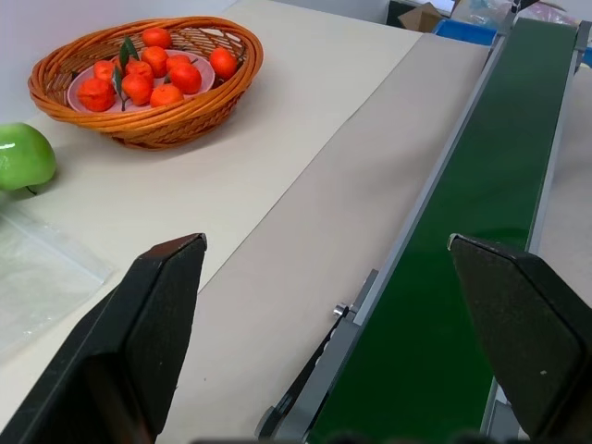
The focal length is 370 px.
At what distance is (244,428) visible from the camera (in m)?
0.250

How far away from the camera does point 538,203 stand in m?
0.278

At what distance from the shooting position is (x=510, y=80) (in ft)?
1.324

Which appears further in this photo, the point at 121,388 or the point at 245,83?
the point at 245,83

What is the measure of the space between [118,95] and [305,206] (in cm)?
29.2

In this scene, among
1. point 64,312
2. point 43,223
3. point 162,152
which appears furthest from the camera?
point 162,152

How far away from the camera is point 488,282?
0.277ft

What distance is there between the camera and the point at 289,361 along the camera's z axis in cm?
27.8

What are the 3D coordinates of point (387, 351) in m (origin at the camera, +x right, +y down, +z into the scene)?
(0.052, 0.072, 0.206)

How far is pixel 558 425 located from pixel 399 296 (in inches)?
6.55

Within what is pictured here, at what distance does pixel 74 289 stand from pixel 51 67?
304 mm

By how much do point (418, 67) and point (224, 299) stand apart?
461mm

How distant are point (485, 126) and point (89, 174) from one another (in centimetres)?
42.1

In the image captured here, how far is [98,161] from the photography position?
1.385 feet

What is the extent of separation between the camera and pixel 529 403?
7.1cm

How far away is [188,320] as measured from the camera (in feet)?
0.286

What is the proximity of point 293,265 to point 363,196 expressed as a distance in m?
0.110

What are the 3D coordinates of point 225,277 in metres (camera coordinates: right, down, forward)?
(-0.062, 0.047, 0.327)

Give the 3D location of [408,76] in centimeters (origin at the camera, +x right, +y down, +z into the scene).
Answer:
(16.8, -22.1, 53.7)

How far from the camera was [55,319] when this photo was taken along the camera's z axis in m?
0.298

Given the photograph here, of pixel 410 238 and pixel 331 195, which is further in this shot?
pixel 331 195

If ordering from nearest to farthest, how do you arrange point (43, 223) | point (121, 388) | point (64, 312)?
point (121, 388)
point (64, 312)
point (43, 223)
